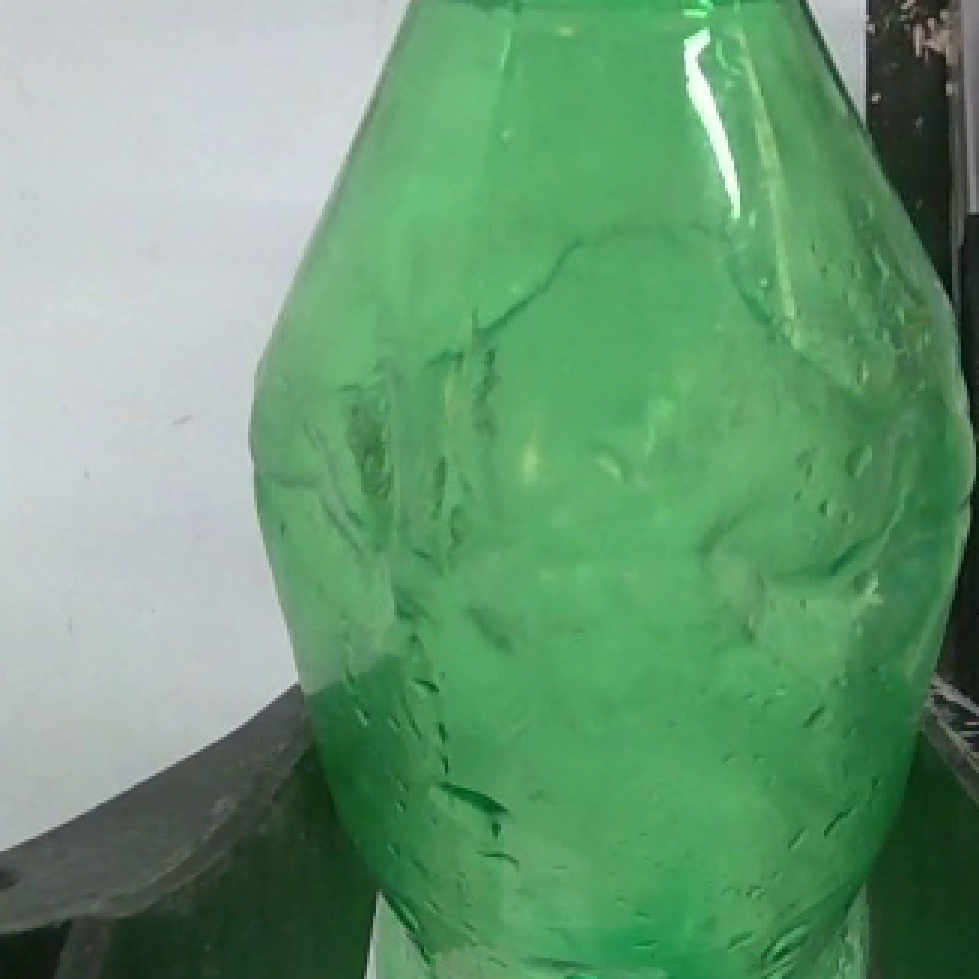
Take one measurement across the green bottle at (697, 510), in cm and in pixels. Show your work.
Real span ≈ 5.8 cm
Endpoints: (261, 510), (965, 510)
Apparent span = 965 - 261 = 704 px
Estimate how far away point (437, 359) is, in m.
0.079
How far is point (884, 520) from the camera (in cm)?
8.8
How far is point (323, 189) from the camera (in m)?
0.396
